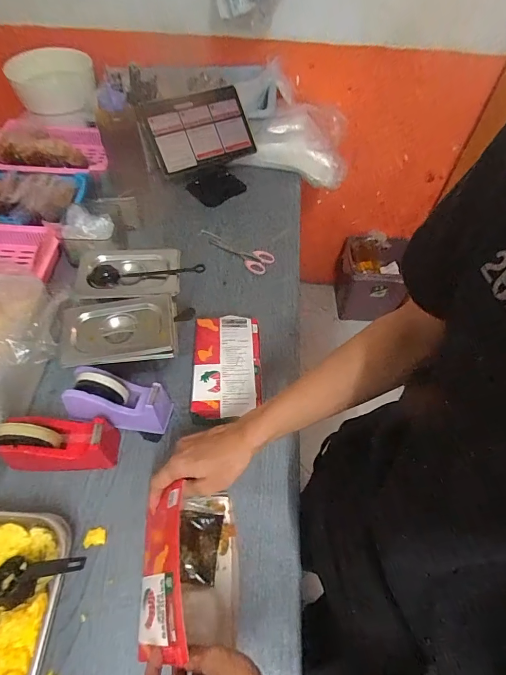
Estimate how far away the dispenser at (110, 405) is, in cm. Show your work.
Opposite edges: (63, 392), (171, 417)
Real size across the view ≈ 17.5 cm
Size in the image = √((171 − 63)² + (417 − 392)²) = 111 px
Focal length ≈ 390 px
Depth = focal length × real size / size in the image = 390 × 17.5 / 111 = 61.5 cm
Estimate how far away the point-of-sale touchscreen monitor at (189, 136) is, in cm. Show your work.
Opposite edges: (149, 142), (246, 117)
Real size across the view ≈ 24.0 cm
Size in the image = √((246 − 149)² + (142 − 117)²) = 100 px
Depth = focal length × real size / size in the image = 390 × 24.0 / 100 = 93.6 cm
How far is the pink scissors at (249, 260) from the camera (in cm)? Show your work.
Opposite edges: (200, 233), (275, 259)
Real size across the view ≈ 18.0 cm
Size in the image = √((275 − 200)² + (259 − 233)²) = 79 px
Depth = focal length × real size / size in the image = 390 × 18.0 / 79 = 88.9 cm
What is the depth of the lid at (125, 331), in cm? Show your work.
Opposite edges: (59, 338), (176, 326)
Real size across the view ≈ 19.1 cm
Size in the image = √((176 − 59)² + (338 − 326)²) = 118 px
Depth = focal length × real size / size in the image = 390 × 19.1 / 118 = 63.1 cm
